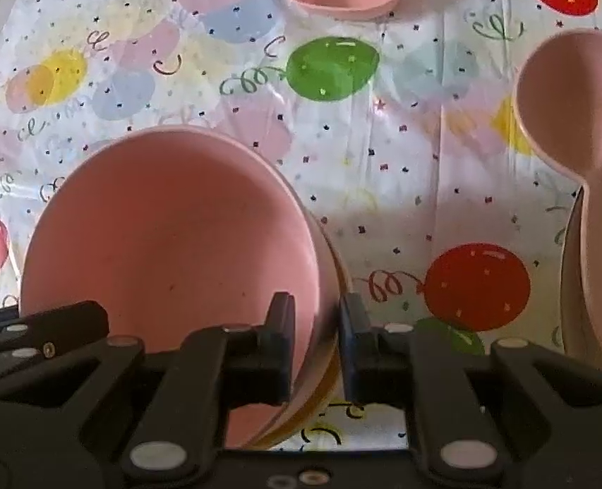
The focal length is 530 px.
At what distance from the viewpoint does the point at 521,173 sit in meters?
0.246

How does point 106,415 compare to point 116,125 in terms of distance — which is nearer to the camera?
point 106,415

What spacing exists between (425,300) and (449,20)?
161 millimetres

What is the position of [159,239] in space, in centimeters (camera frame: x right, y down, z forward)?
(-5.1, -0.1, 18.7)

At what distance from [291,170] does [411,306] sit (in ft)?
0.309

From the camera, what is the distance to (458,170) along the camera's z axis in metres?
0.254

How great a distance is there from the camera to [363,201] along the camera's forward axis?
0.261 meters

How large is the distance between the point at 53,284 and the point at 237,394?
10.3 cm

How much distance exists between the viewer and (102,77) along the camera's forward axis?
323mm

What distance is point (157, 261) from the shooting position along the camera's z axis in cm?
19.0

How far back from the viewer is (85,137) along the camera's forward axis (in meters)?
0.312

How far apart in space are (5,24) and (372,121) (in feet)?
1.085

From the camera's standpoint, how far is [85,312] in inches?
6.44

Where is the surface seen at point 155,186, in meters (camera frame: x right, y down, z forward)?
(-0.050, -0.019, 0.175)

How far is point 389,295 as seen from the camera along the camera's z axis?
246 mm

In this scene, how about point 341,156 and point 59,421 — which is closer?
point 59,421

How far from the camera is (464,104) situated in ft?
0.856

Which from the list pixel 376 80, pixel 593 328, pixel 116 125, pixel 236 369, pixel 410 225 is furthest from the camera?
pixel 116 125

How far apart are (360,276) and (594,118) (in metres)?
0.133

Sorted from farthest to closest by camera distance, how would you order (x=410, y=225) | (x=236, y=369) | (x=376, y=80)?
(x=376, y=80) → (x=410, y=225) → (x=236, y=369)

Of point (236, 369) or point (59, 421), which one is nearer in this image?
point (59, 421)

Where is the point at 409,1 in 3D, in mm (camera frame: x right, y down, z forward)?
(65, -145, 286)

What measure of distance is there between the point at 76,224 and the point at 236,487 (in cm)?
13.8
